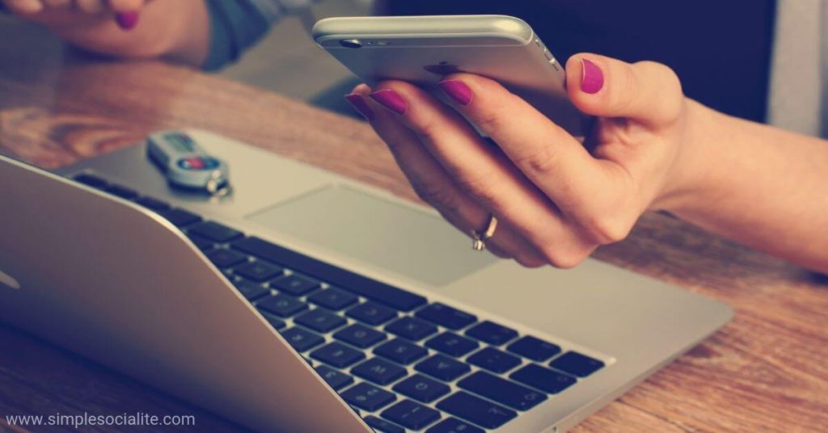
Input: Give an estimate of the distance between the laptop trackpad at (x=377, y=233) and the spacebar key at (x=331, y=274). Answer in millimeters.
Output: approx. 65 mm
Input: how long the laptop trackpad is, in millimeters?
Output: approx. 115 mm
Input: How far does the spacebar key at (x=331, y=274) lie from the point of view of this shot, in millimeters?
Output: approx. 711 mm
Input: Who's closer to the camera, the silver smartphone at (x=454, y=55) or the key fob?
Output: the silver smartphone
